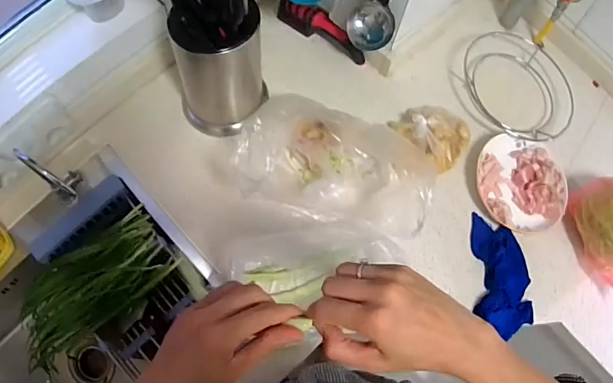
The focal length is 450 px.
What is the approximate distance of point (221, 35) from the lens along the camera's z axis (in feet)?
1.914

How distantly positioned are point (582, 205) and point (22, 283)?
1083 millimetres

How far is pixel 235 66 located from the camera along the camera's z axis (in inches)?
26.49

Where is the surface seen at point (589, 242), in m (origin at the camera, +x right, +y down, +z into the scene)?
(0.525, 0.101, 0.709)

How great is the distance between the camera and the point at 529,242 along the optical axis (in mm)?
752

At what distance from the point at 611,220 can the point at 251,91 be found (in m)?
0.675

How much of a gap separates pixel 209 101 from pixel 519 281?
0.618 meters

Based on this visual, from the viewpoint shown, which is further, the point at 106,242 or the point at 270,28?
the point at 270,28

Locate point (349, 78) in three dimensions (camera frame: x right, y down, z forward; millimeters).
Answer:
(82, -217, 841)

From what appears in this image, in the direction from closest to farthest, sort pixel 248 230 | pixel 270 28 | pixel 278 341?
pixel 278 341
pixel 248 230
pixel 270 28

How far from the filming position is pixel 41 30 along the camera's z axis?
0.663 m

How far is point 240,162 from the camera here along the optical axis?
594mm

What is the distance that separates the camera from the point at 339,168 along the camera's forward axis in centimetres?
71.7

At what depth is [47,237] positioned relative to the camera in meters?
0.719

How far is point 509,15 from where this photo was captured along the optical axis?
0.931m

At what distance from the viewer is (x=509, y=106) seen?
2.855 ft

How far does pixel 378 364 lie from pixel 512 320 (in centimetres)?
48.7

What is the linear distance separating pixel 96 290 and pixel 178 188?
231 mm

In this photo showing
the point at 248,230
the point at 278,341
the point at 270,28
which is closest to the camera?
the point at 278,341

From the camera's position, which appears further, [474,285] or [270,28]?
[270,28]

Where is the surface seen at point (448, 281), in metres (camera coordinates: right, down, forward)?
(0.241, 0.155, 0.729)

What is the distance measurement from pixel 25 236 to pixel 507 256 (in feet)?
2.852
